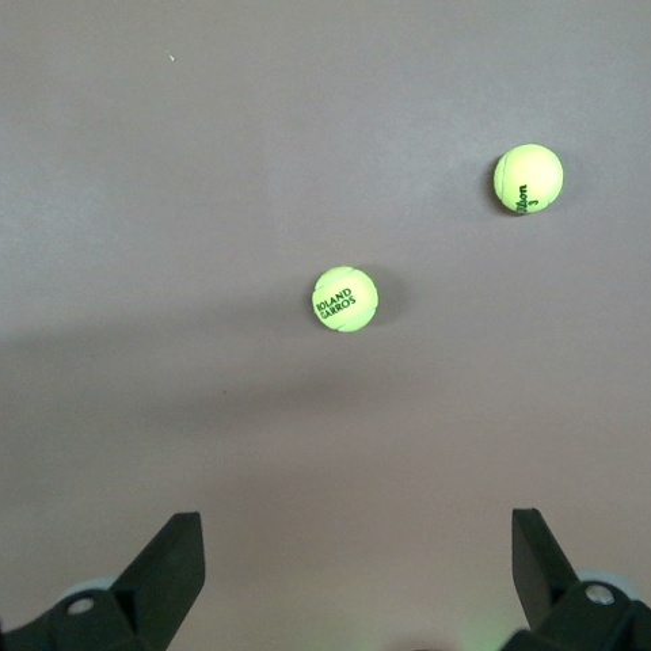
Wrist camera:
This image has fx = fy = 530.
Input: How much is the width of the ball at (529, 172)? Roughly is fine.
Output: about 7 cm
